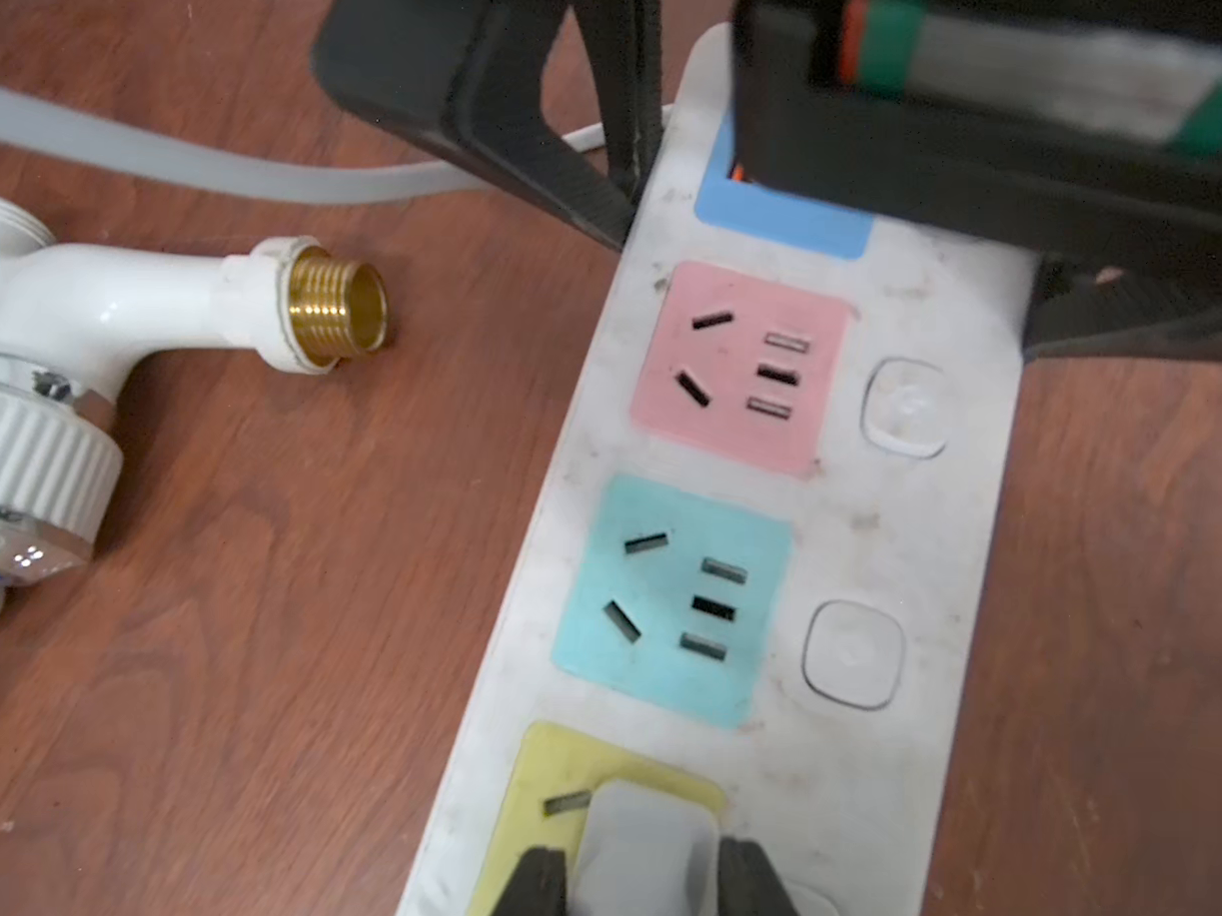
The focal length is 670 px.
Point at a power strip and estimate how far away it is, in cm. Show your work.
Position in the image: (743, 592)
Edge pixels: (516, 565), (957, 715)
Span in pixels = sqrt((957 - 516)^2 + (715 - 565)^2) = 466 px
True span ≈ 7.6 cm
Depth = focal length * true span / span in pixels = 670 * 7.6 / 466 = 10.9 cm
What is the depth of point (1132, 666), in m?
0.14
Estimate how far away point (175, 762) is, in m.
0.14
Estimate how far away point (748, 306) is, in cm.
12.5
